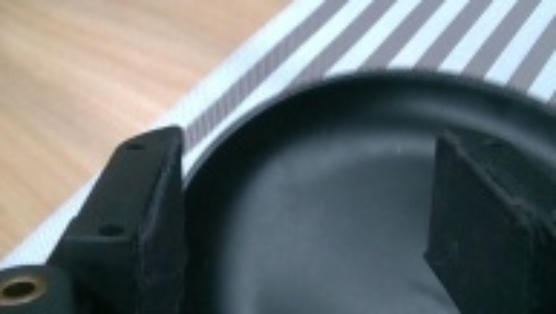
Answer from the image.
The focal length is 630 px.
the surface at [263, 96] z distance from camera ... 13 in
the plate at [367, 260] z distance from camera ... 10 in
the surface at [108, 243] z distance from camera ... 3 in
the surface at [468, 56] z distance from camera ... 14 in
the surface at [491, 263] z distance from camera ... 3 in
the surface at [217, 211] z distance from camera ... 10 in
